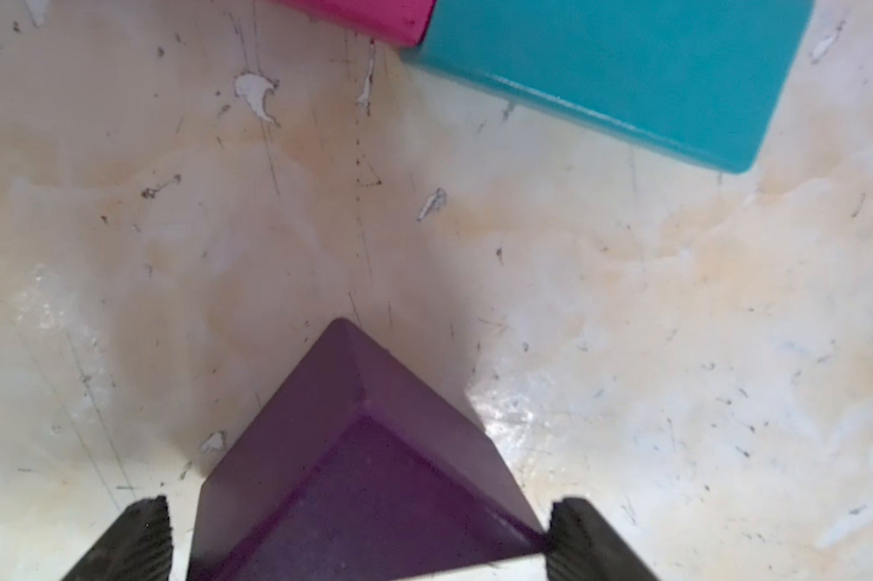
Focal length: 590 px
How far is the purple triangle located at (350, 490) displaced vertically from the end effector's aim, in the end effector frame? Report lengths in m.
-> up by 0.015 metres
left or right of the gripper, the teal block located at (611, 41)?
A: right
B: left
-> A: right
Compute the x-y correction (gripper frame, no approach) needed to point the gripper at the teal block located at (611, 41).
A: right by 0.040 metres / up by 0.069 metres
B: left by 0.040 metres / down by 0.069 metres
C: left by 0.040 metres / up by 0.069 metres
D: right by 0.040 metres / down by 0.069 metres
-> A: right by 0.040 metres / up by 0.069 metres
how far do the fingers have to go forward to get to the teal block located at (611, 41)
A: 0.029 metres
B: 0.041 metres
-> A: 0.029 metres
